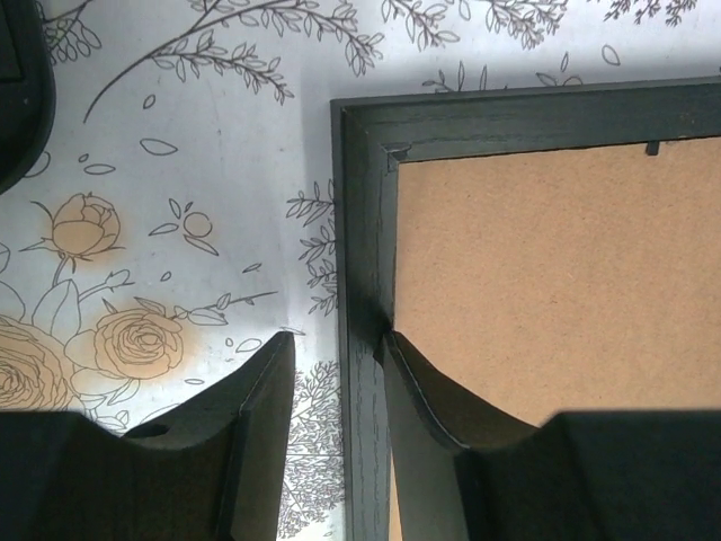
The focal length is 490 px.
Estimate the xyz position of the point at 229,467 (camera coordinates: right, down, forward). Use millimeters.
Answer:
(-18, 27, 66)

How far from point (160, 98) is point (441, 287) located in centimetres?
9.9

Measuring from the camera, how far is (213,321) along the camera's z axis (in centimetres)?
15.0

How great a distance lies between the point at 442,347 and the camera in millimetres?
171

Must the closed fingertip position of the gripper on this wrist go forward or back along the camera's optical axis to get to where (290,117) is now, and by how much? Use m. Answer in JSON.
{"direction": "back", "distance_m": 0.020}

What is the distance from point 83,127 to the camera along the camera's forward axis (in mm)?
118

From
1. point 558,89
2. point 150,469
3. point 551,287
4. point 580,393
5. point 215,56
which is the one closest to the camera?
point 150,469

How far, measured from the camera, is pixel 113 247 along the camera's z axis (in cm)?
13.3

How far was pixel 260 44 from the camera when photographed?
4.73 inches

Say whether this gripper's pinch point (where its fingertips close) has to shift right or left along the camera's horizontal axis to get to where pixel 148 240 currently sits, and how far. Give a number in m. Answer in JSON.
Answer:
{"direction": "left", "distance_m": 0.054}

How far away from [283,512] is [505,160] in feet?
0.523

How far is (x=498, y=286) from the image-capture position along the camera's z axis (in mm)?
165

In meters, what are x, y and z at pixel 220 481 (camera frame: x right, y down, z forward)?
(-0.018, 0.027, 0.062)

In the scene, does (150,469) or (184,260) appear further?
(184,260)

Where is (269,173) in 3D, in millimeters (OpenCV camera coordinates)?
(-25, -27, 134)

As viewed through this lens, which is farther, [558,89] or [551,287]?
[551,287]

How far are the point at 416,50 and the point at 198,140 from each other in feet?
0.205

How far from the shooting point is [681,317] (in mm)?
186

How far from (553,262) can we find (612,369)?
0.194ft

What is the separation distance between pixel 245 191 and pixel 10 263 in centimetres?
6.6

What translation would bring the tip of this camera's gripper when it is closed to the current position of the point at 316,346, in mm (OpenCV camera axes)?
(-9, 5, 14)

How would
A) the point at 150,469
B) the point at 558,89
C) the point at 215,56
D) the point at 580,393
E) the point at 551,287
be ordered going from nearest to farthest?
the point at 150,469 → the point at 215,56 → the point at 558,89 → the point at 551,287 → the point at 580,393

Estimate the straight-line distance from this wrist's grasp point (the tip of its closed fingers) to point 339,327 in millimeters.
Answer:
10

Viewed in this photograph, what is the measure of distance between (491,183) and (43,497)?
13.8cm

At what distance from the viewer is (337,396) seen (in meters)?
0.175

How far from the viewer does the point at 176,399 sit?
0.159 m
